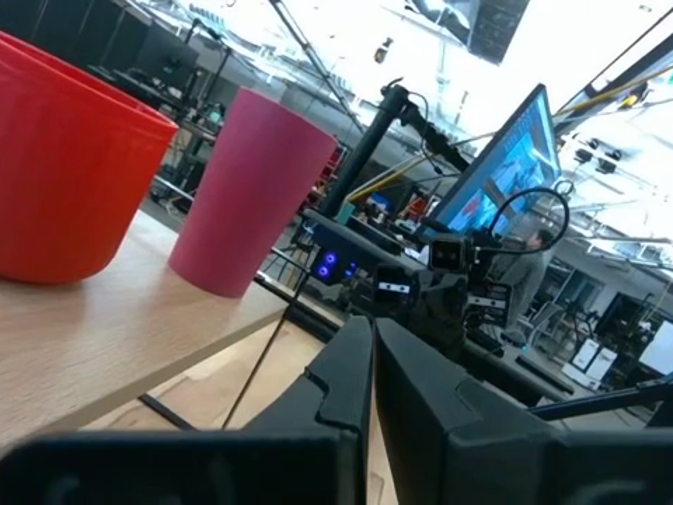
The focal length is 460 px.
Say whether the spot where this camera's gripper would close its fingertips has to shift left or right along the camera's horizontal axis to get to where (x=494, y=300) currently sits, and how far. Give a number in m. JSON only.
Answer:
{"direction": "right", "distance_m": 0.200}

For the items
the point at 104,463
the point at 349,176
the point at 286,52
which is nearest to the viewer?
the point at 104,463

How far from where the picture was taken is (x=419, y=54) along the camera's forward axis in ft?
16.247

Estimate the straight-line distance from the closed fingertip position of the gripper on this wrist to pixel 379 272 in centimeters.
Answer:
55.6

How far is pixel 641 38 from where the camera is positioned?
2415 millimetres

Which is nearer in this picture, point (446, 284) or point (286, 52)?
point (446, 284)

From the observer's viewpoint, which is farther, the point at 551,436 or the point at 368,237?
the point at 368,237

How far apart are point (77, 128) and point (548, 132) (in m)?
1.300

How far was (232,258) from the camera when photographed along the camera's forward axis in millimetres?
314

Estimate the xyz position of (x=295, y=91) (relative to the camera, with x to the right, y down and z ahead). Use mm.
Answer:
(-471, -1822, 5163)

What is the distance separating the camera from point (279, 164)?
281 mm

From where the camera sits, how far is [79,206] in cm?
19.8

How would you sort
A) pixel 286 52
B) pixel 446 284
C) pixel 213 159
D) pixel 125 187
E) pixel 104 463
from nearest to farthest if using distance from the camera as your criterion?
pixel 104 463
pixel 125 187
pixel 213 159
pixel 446 284
pixel 286 52

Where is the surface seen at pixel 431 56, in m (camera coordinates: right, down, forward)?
(1.027, -2.125, 4.949)

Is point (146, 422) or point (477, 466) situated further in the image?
point (146, 422)

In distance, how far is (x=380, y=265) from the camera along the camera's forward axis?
66.3cm

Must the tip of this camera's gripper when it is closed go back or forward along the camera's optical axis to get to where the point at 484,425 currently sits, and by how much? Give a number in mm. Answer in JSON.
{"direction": "back", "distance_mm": 51}

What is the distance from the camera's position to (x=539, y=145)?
4.133 feet

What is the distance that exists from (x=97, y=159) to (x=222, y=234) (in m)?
0.120

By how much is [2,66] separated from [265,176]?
14.0cm

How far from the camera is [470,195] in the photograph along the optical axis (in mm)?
1132

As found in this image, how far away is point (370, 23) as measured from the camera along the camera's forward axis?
494.1 cm

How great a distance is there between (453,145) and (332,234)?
49.7cm

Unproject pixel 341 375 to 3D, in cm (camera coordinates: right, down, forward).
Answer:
(0.1, 2.0, 7.4)

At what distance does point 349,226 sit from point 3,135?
1.249 m

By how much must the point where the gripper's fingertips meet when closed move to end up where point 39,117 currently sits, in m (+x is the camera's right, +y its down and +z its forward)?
(-0.127, -0.074, 0.069)

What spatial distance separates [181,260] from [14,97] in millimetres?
162
